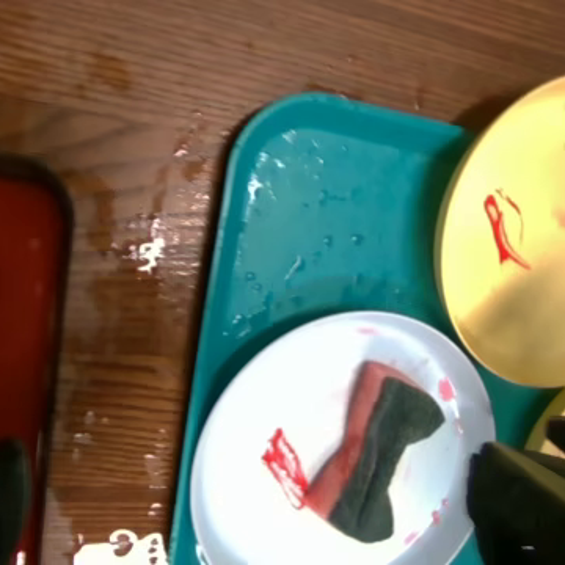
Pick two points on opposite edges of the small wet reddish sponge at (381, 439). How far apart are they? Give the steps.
True span ≈ 9.0 cm
Endpoints: (340, 531), (409, 380)
Apparent span = √((409 - 340)² + (531 - 380)²) = 166 px
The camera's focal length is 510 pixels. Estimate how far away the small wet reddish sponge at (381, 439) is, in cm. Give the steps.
Distance from the camera = focal length · true span / apparent span = 510 · 9.0 / 166 = 27.7 cm
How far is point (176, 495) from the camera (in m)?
0.285
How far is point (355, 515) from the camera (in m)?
0.276
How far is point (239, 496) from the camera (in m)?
0.291
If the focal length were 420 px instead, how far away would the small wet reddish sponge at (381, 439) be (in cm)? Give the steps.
Distance from the camera = focal length · true span / apparent span = 420 · 9.0 / 166 = 22.8 cm
